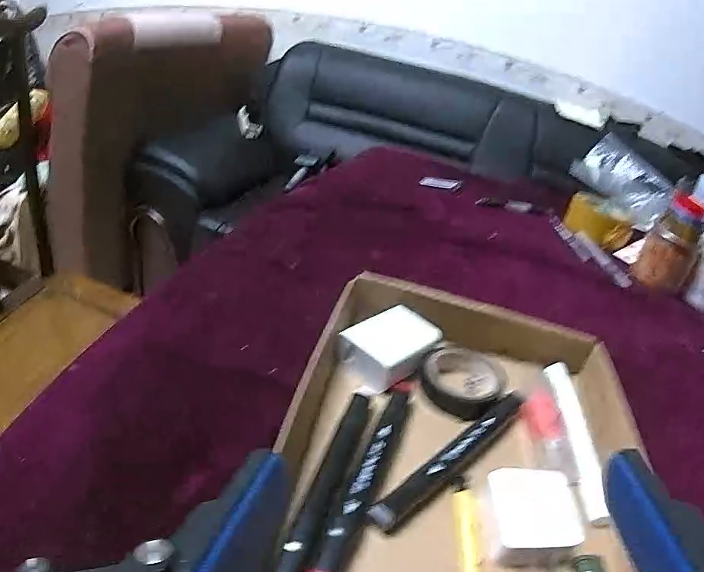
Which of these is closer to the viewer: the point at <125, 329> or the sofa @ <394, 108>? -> the point at <125, 329>
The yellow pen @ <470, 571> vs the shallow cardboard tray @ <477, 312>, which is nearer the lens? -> the yellow pen
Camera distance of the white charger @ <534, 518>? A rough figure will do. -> 20 cm
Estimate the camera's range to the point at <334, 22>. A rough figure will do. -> 164 cm
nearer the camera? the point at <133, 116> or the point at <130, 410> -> the point at <130, 410>
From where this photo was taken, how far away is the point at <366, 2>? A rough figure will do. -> 157 cm
